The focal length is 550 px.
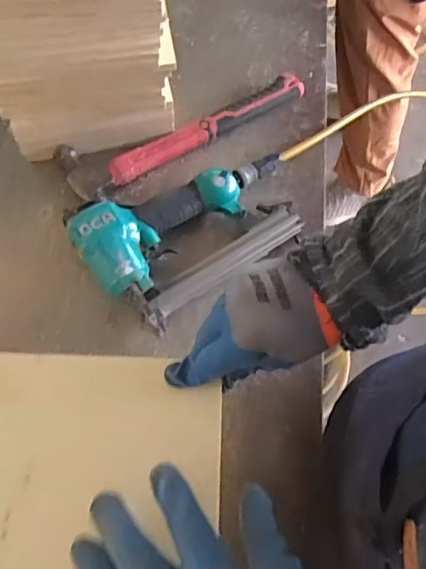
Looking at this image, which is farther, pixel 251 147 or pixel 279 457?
pixel 251 147

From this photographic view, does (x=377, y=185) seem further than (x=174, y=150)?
Yes

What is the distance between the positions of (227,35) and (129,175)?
281 millimetres

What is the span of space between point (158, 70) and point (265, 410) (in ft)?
1.22

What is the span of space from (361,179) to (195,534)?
1.21m

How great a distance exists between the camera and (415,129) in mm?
1709

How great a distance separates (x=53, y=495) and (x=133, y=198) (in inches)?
13.68

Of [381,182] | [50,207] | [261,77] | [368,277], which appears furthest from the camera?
[381,182]

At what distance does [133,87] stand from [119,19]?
0.09 m

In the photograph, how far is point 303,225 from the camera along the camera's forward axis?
645 millimetres

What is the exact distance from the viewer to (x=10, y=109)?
0.60 metres

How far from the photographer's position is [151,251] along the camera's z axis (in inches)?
24.10

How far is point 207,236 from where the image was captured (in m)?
0.65

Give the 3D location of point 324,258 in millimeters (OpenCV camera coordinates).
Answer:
(84, -19, 412)

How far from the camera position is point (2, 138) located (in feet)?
2.28

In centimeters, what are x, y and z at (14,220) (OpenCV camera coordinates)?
(-23.8, -7.8, 66.4)

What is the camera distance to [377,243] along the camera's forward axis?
15.75 inches

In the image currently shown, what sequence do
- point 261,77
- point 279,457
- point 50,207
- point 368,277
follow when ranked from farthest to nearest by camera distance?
point 261,77 > point 50,207 > point 279,457 > point 368,277

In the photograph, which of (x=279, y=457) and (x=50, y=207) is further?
(x=50, y=207)

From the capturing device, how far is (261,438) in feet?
1.87

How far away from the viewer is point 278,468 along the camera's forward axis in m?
0.56

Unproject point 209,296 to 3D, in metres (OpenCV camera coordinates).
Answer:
(-0.004, 0.013, 0.615)

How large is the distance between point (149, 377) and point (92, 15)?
0.34 meters
